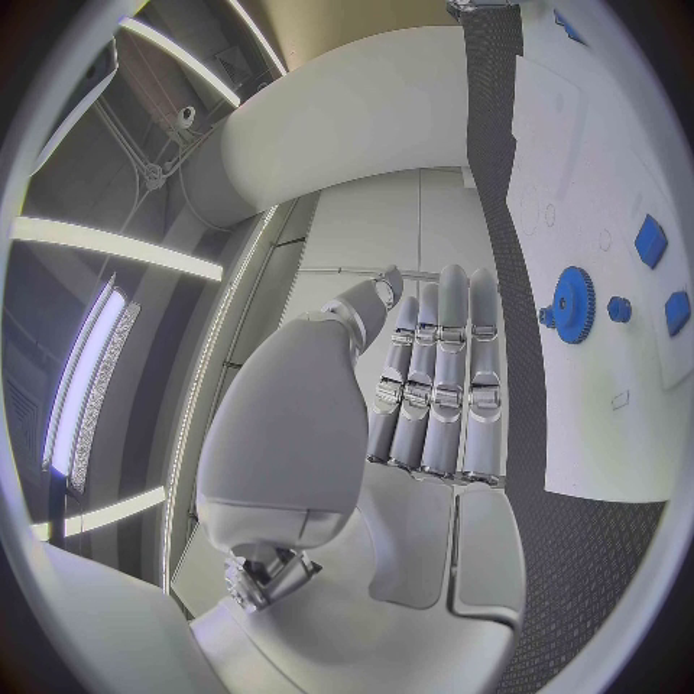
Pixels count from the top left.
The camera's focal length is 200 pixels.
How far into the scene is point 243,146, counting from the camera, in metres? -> 1.05 meters.
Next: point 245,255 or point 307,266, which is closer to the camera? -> Point 307,266.
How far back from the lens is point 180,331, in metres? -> 1.21 meters.
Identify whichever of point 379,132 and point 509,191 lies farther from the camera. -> Point 379,132.
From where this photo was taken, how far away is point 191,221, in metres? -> 1.30 meters.
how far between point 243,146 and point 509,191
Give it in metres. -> 1.66 meters.
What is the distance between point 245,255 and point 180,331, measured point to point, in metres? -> 0.81 meters.
